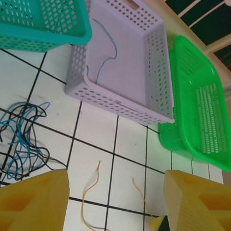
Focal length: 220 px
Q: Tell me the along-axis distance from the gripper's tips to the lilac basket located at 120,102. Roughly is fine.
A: 12 inches
